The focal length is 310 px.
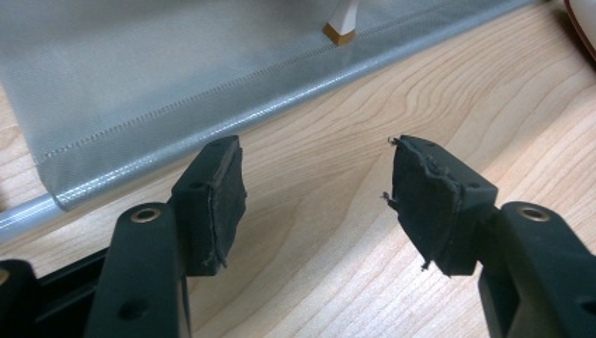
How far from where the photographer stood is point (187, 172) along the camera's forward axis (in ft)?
0.28

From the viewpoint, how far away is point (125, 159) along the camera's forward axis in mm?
144

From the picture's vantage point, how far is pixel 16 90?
0.15 meters

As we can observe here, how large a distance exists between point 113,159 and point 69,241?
0.04 metres

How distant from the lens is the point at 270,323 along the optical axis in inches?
5.41

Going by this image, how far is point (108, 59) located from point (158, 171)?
0.228ft

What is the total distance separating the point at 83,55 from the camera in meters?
0.16

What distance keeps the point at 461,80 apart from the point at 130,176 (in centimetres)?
21.1

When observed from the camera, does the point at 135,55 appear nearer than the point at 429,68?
Yes

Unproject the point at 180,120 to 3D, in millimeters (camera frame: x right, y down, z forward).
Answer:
(-60, -25, 157)

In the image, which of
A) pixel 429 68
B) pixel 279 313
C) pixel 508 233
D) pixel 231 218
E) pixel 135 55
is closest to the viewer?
pixel 508 233

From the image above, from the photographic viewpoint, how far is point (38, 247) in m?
0.13

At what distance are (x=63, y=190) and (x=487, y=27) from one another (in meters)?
0.29

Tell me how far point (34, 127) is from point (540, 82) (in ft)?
1.03

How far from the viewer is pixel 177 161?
0.15m

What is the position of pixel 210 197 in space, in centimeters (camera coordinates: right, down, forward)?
(-2.2, 0.7, 7.7)

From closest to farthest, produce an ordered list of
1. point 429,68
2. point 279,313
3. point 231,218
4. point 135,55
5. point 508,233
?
point 508,233 < point 231,218 < point 279,313 < point 135,55 < point 429,68

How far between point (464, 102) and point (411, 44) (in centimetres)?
5.2

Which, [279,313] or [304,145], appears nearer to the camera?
[279,313]

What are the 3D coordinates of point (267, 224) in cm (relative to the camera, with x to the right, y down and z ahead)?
(-1.4, 2.8, 15.1)

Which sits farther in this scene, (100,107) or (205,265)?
(100,107)

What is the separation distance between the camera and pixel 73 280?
67mm

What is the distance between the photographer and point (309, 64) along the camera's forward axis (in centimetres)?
18.4
